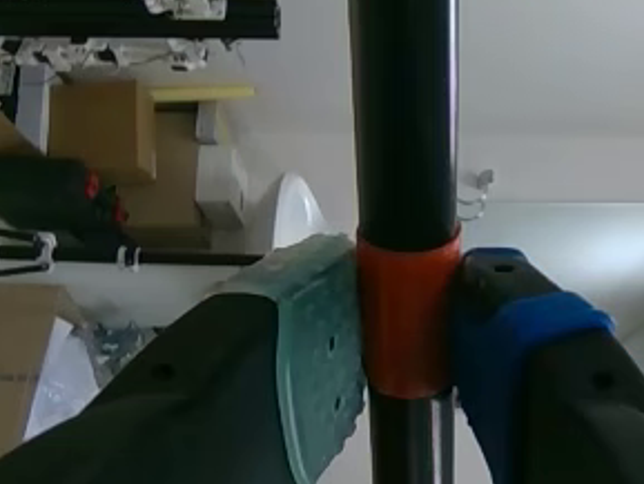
How far from the camera would you say the spot at pixel (x=139, y=333) is (meters)? Format: JSON

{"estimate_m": 2.36}

how far apart the spot at pixel (x=587, y=184) and the spot at pixel (x=535, y=76)
Use meters. Format: JSON

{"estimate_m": 0.45}

Checking: how far is the spot at pixel (x=12, y=119) from my camera right now (meters)? Format: JSON

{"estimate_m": 2.30}

depth from camera for the spot at pixel (x=587, y=184)
Use meters. Format: JSON

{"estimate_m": 2.52}

Please report the distance between the lens and the spot at pixel (x=112, y=79). Use meters. Format: JSON

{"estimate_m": 2.35}

Roughly how far is the spot at pixel (x=45, y=105) from the spot at pixel (x=152, y=146) in the actual scene (meters)? Format: JSON

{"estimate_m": 0.27}

Find out if the spot at pixel (x=45, y=105) is farther than 5 meters from the camera
Format: JSON

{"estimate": false}

